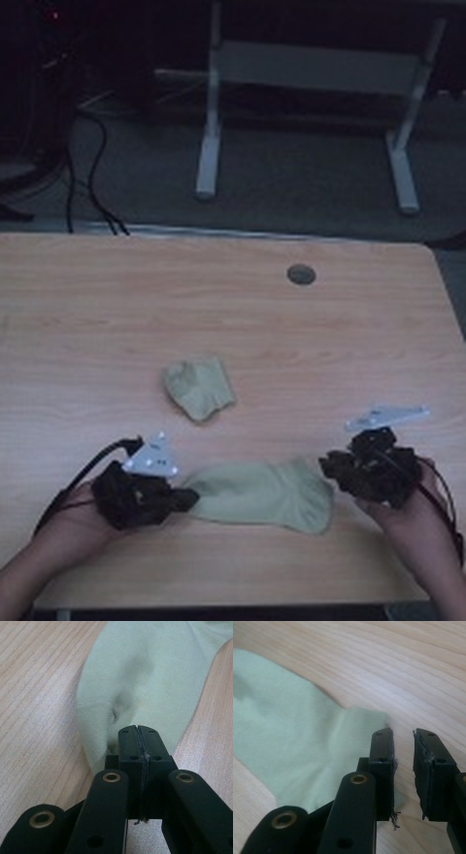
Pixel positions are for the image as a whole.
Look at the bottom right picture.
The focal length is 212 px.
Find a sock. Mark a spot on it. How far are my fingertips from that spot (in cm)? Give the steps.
Where the fingertips would meet: at (399, 749), depth ≈ 11.2 cm
Sock: at (283, 741), depth ≈ 15.3 cm
Ahead = object depth − fingertip depth = 15.3 − 11.2 = 4.1 cm
Right of the fingertips ≈ -8.1 cm
Down from the fingertips ≈ -0.3 cm
Distance = √(ahead² + right² + down²) = √(4.1² + (-8.1)² + (-0.3)²) = 9.1 cm
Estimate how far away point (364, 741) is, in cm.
13.5
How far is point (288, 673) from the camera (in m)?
0.167
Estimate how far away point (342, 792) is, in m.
0.065
